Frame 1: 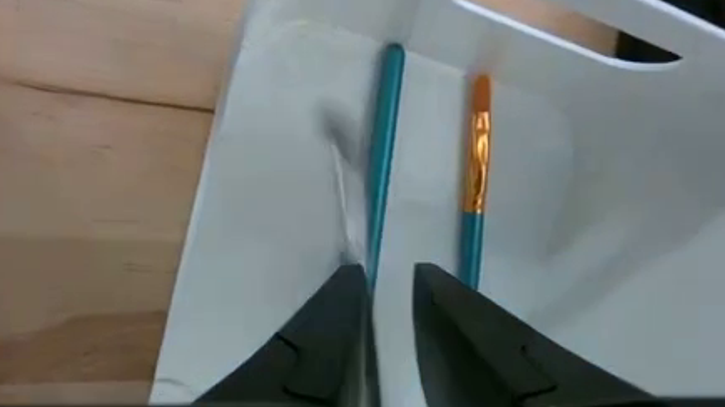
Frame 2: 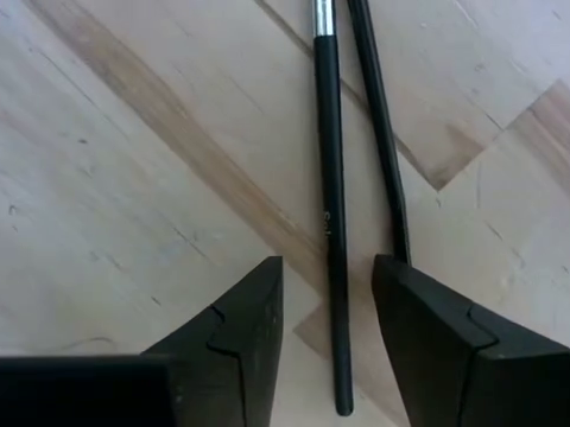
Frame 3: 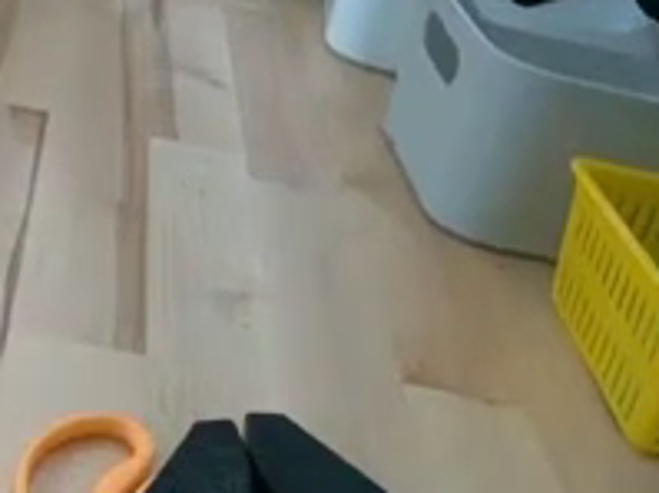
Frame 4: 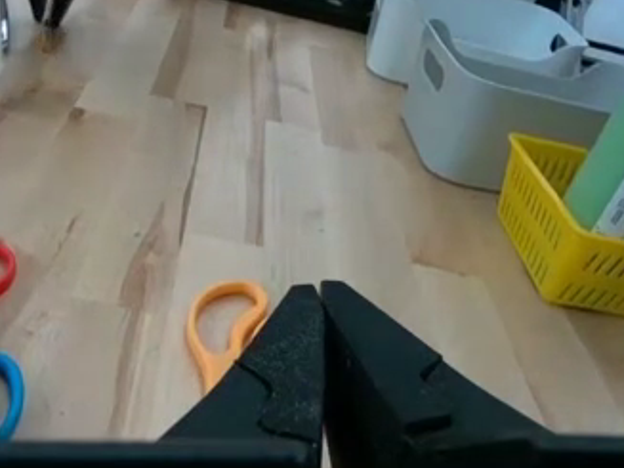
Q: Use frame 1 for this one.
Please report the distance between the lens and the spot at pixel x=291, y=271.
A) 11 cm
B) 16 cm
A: B)
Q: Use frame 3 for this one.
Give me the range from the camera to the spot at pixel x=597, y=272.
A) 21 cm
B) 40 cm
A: B)
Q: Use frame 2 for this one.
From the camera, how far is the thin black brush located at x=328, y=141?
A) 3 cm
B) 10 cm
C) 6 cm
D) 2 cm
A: B)
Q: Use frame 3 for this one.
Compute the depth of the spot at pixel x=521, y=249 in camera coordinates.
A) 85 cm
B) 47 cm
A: B)
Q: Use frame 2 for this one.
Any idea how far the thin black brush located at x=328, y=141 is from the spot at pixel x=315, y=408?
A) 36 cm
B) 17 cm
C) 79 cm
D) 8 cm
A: D)
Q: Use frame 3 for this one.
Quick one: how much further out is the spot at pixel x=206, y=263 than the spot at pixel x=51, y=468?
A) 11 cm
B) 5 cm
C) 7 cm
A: A)
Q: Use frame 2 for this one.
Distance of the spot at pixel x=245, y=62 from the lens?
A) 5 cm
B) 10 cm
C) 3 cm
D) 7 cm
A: B)
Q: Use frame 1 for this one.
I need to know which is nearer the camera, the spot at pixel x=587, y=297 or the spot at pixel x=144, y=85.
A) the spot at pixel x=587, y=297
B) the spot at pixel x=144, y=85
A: B)
